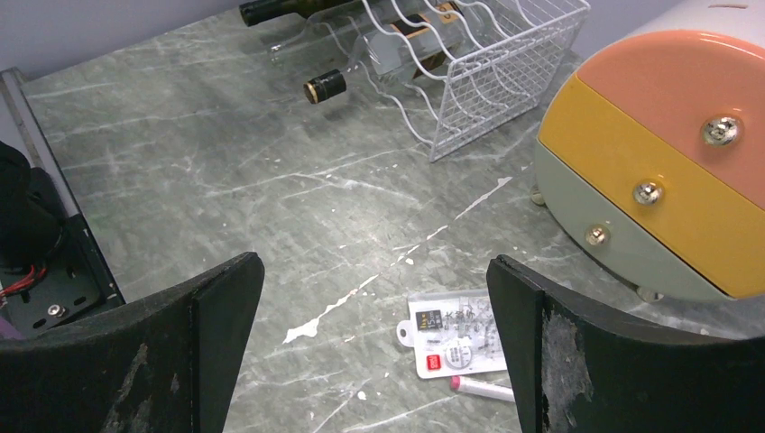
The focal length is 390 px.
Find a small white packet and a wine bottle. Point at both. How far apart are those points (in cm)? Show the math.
Small white packet: pixel (447, 329), depth ≈ 38.6 cm
Wine bottle: pixel (381, 62), depth ≈ 52.7 cm
Gap across the image ≈ 32.6 cm
Depth gap = 52.7 - 38.6 = 14.1 cm
Distance = √(gap across the image² + depth gap²) = √(32.6² + 14.1²) = 35.5 cm
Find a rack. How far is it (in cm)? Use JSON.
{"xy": [493, 86], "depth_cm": 56.8}
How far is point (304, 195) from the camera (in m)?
0.46
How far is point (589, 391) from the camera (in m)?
0.07
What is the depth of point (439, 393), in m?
0.36
